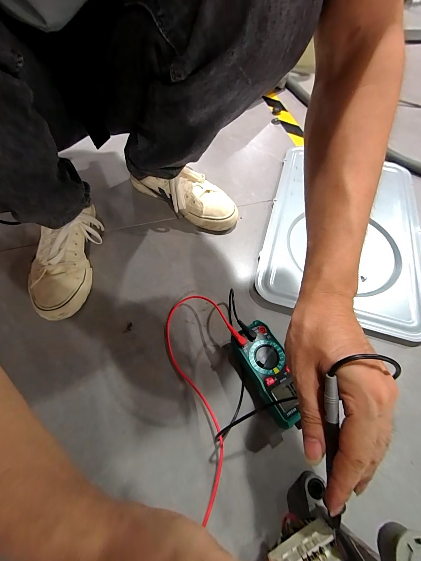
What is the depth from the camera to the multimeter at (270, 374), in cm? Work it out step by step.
Edge pixels: (247, 327), (298, 423)
Physical size across the view ≈ 15.7 cm
Apparent size = √((298 − 247)² + (423 − 327)²) = 109 px
Focal length ≈ 240 px
Distance from the camera = focal length × physical size ÷ apparent size = 240 × 15.7 ÷ 109 = 34.6 cm
